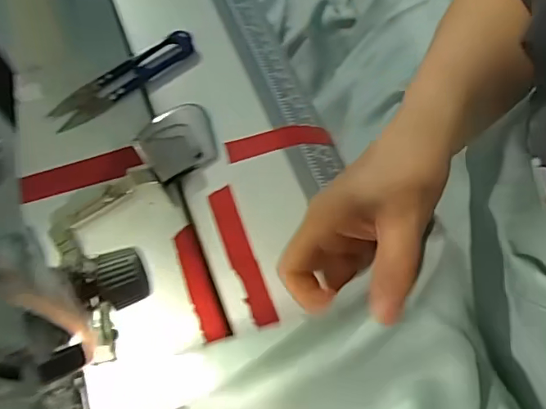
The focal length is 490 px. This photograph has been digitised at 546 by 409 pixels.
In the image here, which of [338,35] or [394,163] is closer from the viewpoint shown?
[394,163]

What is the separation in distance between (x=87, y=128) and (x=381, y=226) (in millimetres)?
225

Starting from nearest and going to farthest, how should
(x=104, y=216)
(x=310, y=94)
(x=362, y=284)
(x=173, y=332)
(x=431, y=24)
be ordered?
(x=362, y=284), (x=173, y=332), (x=104, y=216), (x=431, y=24), (x=310, y=94)

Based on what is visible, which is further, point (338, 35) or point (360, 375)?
point (338, 35)

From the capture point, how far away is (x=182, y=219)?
324mm

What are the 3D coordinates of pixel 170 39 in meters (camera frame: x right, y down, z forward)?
(-0.080, -0.129, 0.379)

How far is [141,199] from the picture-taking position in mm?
327

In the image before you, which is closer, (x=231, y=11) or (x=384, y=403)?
(x=384, y=403)

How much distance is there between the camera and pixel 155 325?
11.57 inches

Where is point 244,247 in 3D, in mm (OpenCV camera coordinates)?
(-19, 28, 318)

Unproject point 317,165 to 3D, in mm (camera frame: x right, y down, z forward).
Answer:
(31, -28, 345)

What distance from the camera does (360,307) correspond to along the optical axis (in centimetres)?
26.0

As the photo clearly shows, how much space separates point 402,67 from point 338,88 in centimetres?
9.9

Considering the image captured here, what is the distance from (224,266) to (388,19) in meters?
0.470

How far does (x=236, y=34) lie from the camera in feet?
1.269

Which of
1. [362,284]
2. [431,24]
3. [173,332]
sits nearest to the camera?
[362,284]

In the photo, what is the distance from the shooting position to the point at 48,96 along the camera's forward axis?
14.33 inches

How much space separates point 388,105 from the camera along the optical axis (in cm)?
53.4

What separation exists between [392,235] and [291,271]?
5.7cm

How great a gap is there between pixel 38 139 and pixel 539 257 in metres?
0.364

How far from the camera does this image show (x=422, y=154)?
261 millimetres

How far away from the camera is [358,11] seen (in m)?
0.695

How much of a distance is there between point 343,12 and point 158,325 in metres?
0.610
